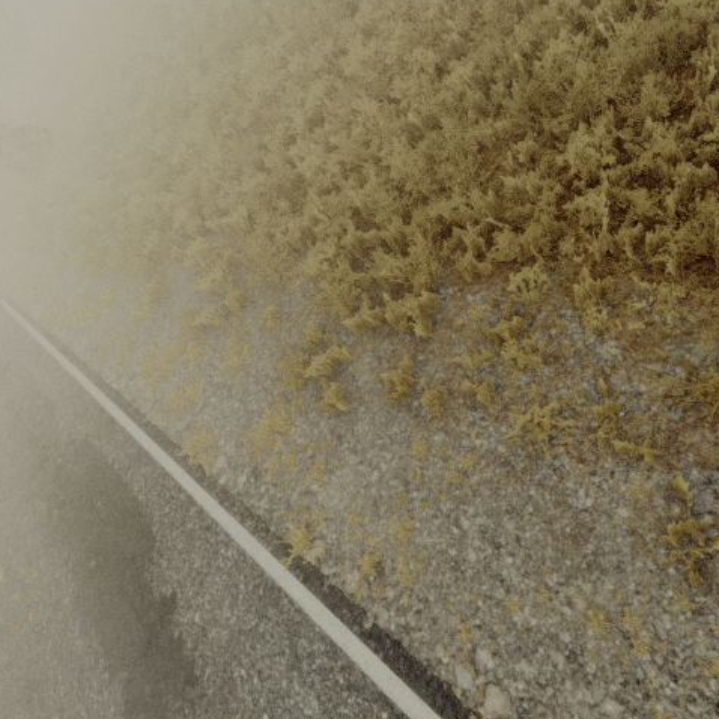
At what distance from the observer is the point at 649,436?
376cm

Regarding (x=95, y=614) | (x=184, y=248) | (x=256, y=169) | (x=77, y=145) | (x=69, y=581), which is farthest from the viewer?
(x=77, y=145)

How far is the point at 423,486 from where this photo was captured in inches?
189

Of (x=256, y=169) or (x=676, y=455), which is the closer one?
(x=676, y=455)

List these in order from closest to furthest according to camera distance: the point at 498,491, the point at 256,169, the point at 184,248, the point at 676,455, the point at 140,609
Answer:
the point at 676,455, the point at 498,491, the point at 140,609, the point at 256,169, the point at 184,248

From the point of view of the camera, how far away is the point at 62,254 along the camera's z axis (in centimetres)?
1309

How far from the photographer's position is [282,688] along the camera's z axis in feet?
15.7

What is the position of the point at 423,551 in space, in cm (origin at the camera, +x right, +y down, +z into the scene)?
(55, 171, 456)

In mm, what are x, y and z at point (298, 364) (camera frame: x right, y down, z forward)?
(-781, 44, 5981)

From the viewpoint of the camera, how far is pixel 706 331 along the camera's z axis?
3.55 metres

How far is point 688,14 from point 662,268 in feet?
7.75

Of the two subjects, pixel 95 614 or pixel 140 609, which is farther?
pixel 95 614

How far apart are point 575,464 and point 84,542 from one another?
23.6 feet

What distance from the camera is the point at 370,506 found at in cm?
506

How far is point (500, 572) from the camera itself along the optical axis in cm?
420

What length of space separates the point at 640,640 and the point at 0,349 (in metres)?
15.9

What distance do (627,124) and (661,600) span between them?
13.4 feet

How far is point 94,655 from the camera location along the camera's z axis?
254 inches

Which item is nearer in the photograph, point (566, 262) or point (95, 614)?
point (566, 262)

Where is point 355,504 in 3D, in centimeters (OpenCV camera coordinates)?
(-6, 149, 517)

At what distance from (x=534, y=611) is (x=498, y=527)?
0.63 metres

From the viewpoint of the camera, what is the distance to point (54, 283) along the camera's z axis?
13125 mm

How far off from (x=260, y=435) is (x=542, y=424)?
348 centimetres
